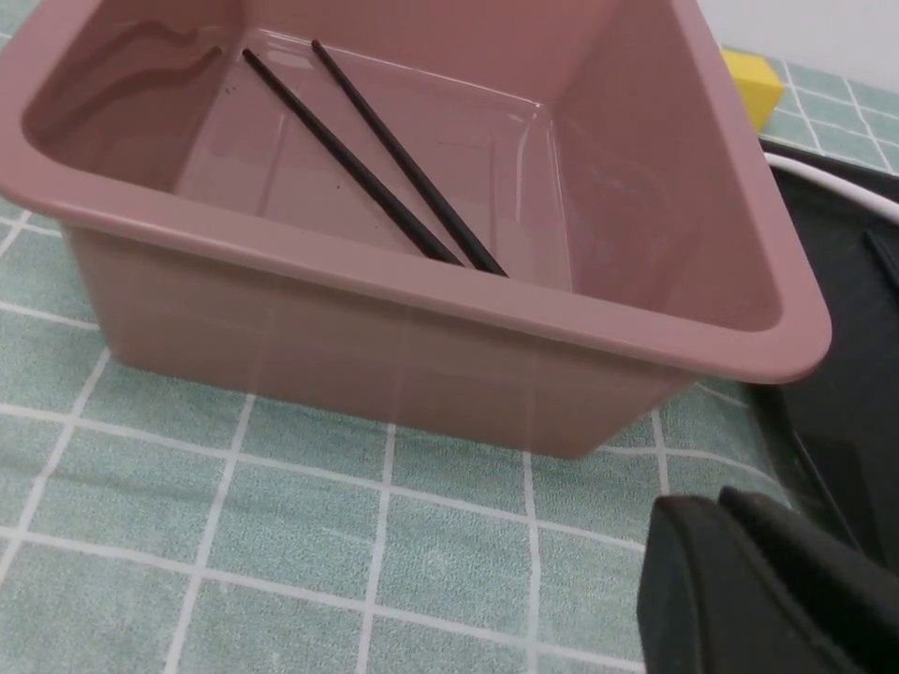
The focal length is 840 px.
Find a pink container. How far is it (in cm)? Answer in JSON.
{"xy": [382, 309], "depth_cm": 21.0}
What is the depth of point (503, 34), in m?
0.432
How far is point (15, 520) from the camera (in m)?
0.224
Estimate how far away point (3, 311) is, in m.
0.272
